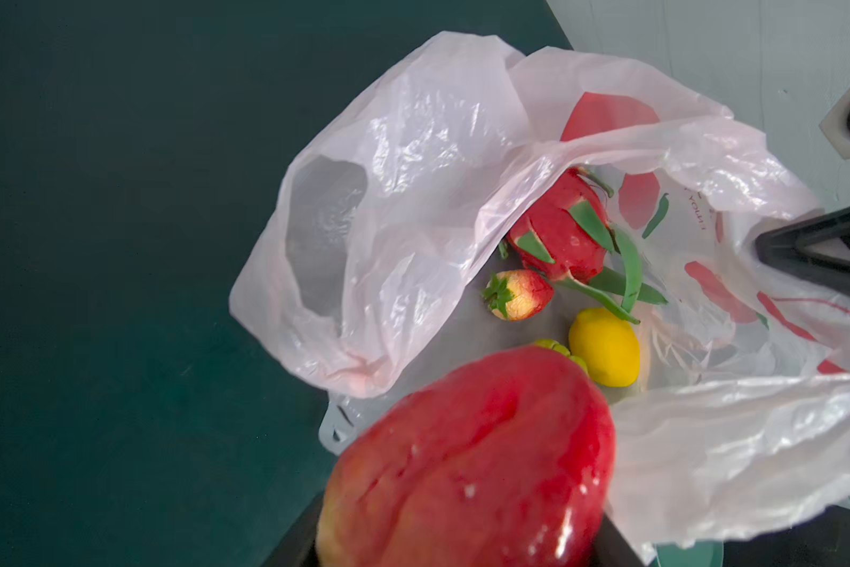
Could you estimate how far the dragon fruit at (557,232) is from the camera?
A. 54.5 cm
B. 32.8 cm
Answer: B.
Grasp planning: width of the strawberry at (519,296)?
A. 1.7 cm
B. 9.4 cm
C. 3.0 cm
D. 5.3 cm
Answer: D.
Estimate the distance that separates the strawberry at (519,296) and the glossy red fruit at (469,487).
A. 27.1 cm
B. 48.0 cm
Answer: A.
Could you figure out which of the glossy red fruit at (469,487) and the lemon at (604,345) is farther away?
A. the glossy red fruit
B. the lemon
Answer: B.
